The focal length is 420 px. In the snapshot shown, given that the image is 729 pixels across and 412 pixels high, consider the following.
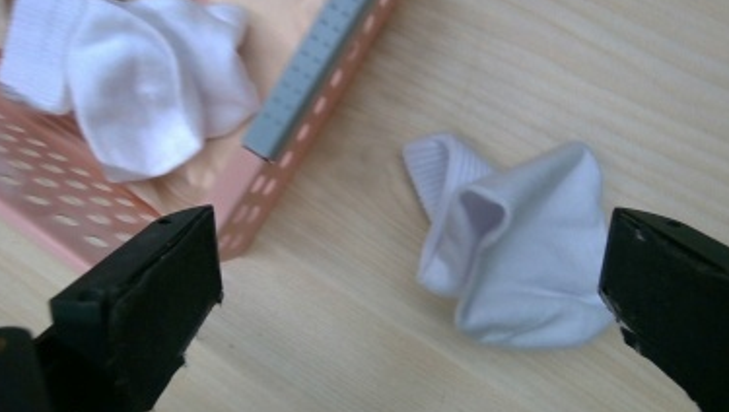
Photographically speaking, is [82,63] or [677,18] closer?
[82,63]

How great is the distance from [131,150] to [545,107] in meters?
0.201

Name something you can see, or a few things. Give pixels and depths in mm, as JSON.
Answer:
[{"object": "white sock", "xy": [518, 245], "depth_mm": 177}]

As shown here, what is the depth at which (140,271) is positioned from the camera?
6.6 cm

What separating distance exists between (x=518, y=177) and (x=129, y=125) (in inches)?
6.89

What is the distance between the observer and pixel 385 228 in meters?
0.213

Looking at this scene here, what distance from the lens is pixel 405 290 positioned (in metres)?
0.210

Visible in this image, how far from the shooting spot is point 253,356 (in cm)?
21.8

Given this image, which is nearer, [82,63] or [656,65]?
[82,63]

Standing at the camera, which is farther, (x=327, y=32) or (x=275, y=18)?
(x=275, y=18)

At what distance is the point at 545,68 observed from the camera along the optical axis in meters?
0.207

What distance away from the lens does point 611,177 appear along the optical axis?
200 mm

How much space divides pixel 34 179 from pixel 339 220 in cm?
13.2

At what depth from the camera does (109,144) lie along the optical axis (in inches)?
7.64

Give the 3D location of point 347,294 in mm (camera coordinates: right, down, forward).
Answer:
(-9, 44, 214)

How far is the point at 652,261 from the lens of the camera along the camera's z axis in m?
0.076

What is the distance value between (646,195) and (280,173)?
0.572 ft

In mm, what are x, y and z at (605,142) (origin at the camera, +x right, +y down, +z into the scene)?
(117, -31, 201)
